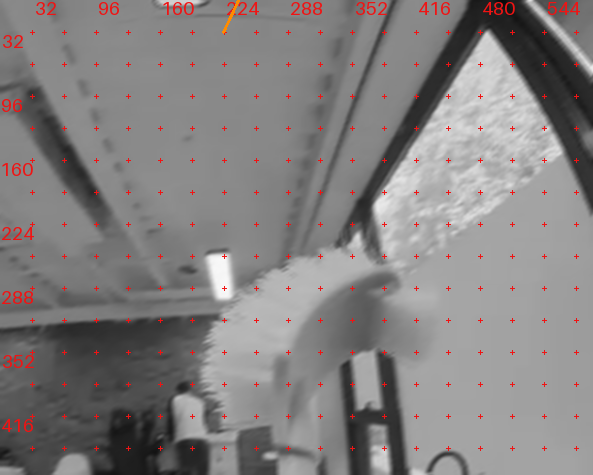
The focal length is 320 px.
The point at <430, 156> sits 201 centimetres from the camera.
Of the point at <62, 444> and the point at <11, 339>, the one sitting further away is the point at <11, 339>.
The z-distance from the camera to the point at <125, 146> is 260 centimetres.
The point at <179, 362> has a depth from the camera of 447 centimetres.
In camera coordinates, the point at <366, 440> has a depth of 274 centimetres.
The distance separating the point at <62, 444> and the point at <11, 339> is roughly 208 centimetres.
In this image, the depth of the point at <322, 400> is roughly 306 centimetres.
